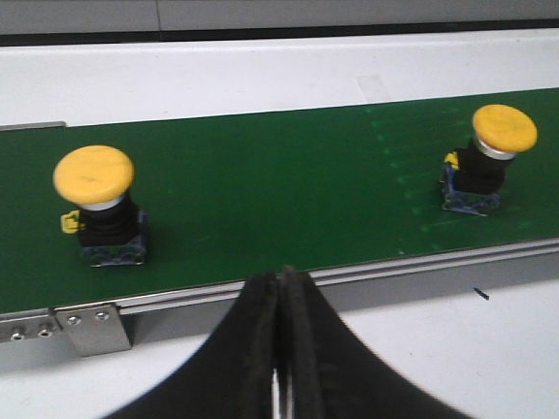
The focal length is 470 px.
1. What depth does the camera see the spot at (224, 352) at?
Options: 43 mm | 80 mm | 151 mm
80 mm
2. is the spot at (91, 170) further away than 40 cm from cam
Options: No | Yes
No
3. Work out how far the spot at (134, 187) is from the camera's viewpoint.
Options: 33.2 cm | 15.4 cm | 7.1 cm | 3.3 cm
33.2 cm
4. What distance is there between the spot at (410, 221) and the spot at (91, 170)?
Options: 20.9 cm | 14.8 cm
20.9 cm
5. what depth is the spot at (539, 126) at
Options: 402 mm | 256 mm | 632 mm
402 mm
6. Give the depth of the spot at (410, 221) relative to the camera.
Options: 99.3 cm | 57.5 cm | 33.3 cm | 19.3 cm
33.3 cm
